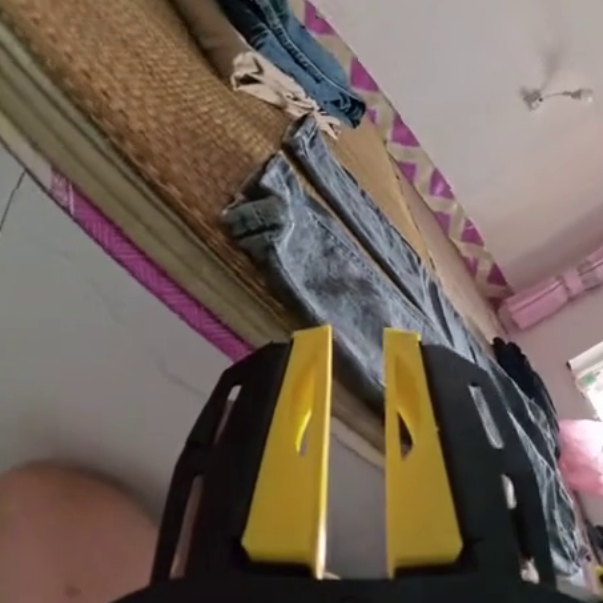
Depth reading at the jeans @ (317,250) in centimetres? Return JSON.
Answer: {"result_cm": 43.9}
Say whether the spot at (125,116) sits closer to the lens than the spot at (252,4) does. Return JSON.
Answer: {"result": true}
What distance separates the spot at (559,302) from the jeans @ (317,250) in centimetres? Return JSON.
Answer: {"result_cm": 374.7}
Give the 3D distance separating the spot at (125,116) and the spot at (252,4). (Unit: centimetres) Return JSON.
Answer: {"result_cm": 45.4}
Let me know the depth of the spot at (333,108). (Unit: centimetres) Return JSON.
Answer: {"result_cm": 92.1}
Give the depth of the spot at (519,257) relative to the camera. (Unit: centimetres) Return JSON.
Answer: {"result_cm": 349.5}
